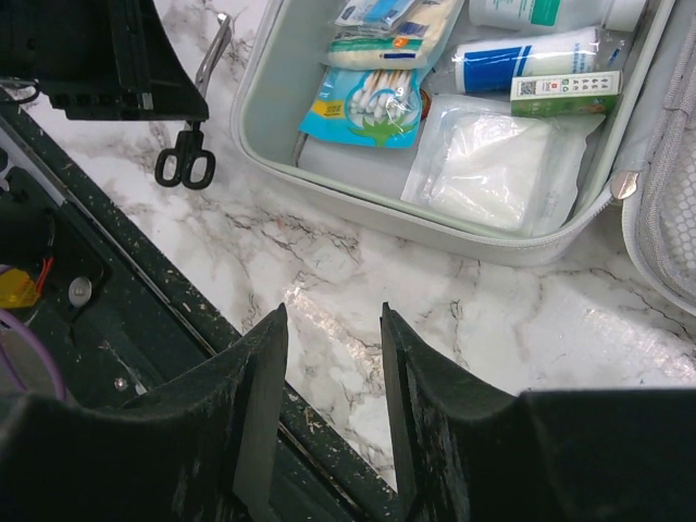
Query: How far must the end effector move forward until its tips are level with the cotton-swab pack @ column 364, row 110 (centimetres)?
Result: 19.5
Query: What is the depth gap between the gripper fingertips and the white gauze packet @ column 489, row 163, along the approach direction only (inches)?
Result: 5.4
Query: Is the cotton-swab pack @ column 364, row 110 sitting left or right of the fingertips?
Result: right
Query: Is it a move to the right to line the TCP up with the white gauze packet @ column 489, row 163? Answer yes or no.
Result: Yes
